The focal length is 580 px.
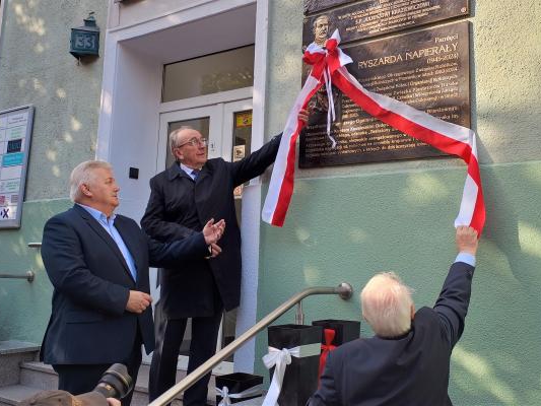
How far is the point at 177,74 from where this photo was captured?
5.57 m

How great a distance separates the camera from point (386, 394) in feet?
6.28

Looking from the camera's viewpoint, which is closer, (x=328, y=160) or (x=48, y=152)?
(x=328, y=160)

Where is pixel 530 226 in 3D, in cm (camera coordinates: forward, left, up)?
(304, -135, -12)

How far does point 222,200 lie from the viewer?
3.72 meters

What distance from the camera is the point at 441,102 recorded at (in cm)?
337

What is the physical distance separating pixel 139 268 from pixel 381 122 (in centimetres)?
170

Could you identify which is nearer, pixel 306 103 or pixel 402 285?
pixel 402 285

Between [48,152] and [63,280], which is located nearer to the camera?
[63,280]

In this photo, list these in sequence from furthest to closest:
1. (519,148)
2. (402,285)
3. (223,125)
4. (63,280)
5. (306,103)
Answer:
(223,125), (306,103), (519,148), (63,280), (402,285)

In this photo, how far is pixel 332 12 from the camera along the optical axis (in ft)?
12.9

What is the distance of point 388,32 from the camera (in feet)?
12.0

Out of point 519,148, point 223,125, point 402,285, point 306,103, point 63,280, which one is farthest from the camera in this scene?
point 223,125

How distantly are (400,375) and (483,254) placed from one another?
1.47 meters

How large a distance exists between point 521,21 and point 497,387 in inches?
77.7

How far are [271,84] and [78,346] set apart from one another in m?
2.28

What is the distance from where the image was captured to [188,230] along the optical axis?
3.52m

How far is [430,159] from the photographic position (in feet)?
11.1

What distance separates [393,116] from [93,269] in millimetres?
1913

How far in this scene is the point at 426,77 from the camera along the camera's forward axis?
3443 millimetres

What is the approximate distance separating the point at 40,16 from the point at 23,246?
2358 mm

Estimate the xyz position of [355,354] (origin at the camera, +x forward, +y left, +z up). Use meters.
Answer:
(1.99, -0.29, -0.52)

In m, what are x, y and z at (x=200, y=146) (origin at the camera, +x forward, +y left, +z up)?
(3.78, 0.45, 0.37)
